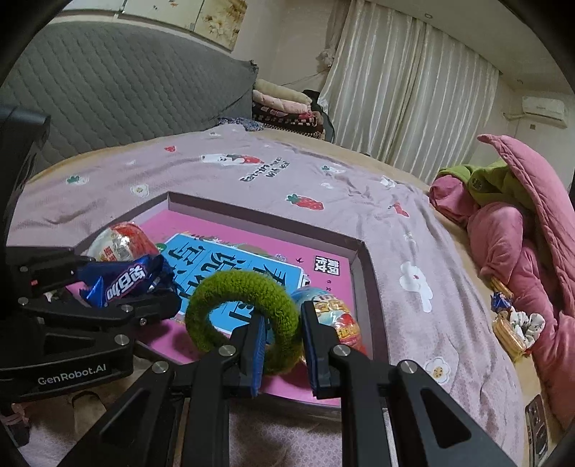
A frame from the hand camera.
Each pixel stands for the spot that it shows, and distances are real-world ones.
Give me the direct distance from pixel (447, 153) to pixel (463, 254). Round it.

About 2.6 m

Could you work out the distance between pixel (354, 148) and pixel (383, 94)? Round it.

About 0.8 m

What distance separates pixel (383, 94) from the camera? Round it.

About 1.9 m

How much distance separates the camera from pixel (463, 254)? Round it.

About 0.4 m

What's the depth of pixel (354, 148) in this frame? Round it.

About 2.4 m

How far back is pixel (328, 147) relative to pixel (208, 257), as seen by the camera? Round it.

About 1.0 m

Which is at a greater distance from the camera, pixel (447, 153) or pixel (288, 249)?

Pixel (447, 153)

